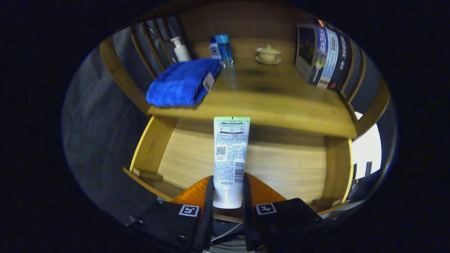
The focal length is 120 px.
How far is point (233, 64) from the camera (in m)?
0.34
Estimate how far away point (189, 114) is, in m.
0.24
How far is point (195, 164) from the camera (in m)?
0.29
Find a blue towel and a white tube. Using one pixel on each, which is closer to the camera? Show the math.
Blue towel: at (177, 90), depth ≈ 20.8 cm
White tube: at (232, 127), depth ≈ 12.7 cm
Comparison: 12.7 < 20.8
Answer: white tube
